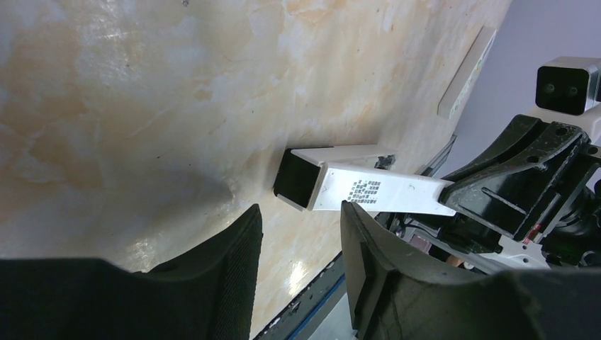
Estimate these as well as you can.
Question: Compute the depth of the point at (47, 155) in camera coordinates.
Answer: 8 cm

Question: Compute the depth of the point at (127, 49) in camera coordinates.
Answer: 8 cm

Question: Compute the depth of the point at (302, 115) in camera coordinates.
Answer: 16 cm

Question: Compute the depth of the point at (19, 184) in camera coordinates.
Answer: 7 cm

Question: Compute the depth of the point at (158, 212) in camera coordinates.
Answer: 11 cm

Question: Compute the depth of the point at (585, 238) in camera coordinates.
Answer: 31 cm

